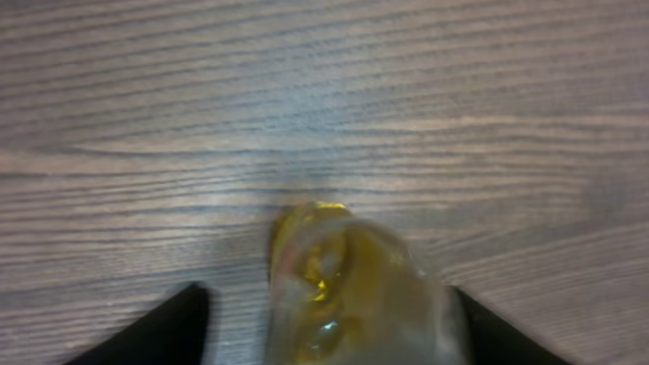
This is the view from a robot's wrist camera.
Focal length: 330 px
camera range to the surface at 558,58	21.5 cm
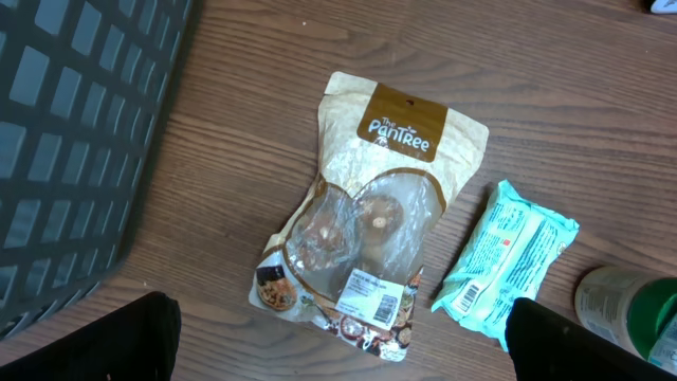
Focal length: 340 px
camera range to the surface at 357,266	28.3 cm
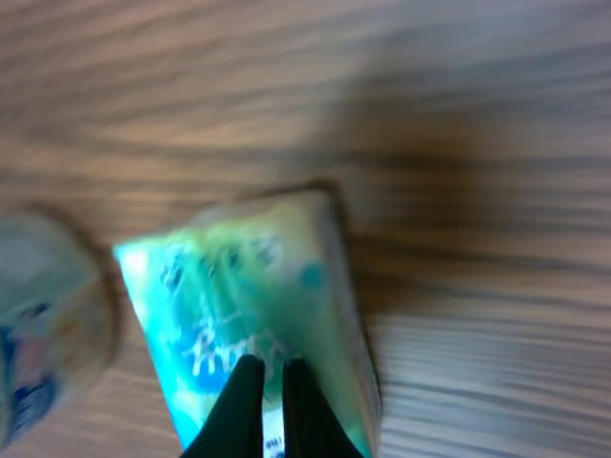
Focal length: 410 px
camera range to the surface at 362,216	10.8 cm
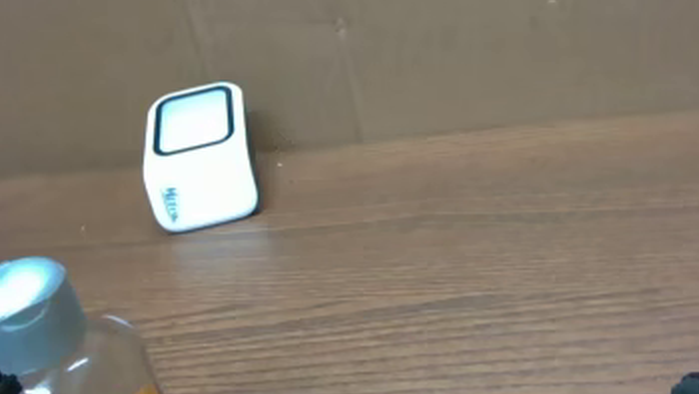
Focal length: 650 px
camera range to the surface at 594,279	39.5 cm
